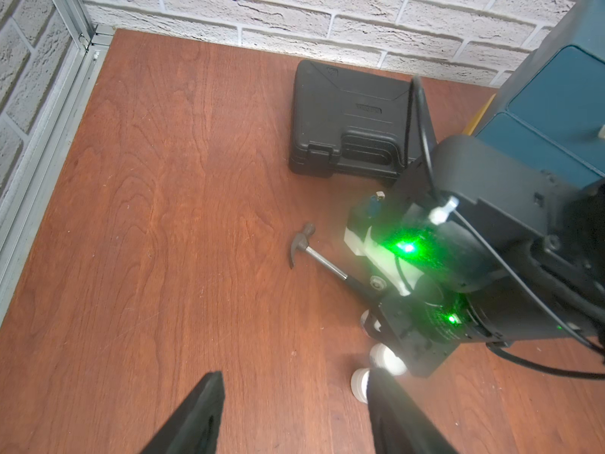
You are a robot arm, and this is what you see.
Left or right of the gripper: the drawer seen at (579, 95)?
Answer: Right, no doubt.
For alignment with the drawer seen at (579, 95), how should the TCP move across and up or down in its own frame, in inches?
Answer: It's 11.4 in to the right and 3.5 in up in the gripper's frame.
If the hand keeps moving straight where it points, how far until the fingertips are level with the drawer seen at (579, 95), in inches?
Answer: 9.0 in along the approach axis.
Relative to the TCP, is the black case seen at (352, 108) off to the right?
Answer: yes
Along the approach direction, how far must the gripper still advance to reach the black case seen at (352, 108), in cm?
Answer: 37.4 cm or so.
